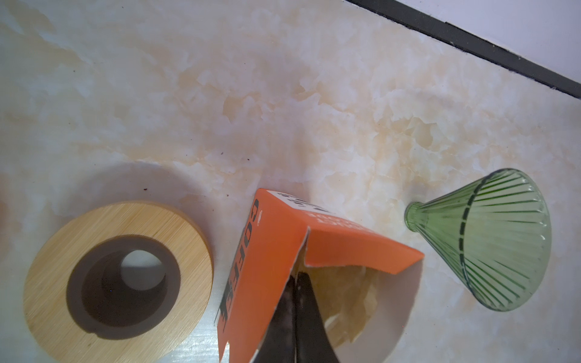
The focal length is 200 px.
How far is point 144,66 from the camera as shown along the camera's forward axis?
0.499ft

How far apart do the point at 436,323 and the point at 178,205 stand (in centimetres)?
29.6

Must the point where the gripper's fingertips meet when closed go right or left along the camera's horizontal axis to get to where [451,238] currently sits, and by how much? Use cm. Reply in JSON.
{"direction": "right", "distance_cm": 11.3}

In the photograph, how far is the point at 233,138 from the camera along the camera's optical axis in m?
0.170

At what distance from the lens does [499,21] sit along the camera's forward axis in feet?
0.826

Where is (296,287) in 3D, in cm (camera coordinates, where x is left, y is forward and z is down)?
(-0.1, 8.2, 4.3)

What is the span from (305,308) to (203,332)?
0.475 ft

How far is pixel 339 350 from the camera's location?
0.317 ft

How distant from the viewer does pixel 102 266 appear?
0.430 ft

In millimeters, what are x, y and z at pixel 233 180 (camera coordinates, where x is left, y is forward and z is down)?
(50, 170, 6)

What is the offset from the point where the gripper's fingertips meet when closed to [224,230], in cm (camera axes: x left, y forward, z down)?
(5.6, 7.4, -0.6)

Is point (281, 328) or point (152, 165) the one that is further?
point (152, 165)

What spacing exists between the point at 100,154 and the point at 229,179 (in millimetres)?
90

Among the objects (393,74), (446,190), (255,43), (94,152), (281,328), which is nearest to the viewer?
(281,328)

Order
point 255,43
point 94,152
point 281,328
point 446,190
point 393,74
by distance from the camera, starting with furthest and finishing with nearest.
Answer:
1. point 446,190
2. point 393,74
3. point 255,43
4. point 94,152
5. point 281,328

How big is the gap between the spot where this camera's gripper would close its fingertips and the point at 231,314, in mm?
56

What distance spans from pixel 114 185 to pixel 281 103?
141 millimetres

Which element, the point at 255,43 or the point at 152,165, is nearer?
the point at 152,165

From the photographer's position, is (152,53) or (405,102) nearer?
(152,53)

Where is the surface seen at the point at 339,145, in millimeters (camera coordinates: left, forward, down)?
(-44, 196, -24)

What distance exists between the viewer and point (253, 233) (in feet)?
0.441

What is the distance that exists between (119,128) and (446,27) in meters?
0.362

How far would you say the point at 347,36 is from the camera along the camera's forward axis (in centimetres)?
19.8

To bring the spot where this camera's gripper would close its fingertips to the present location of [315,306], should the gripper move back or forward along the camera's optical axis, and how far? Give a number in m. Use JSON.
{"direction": "back", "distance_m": 0.022}

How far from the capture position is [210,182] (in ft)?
0.541

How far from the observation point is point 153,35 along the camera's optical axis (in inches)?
6.04

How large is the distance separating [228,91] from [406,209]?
0.683 ft
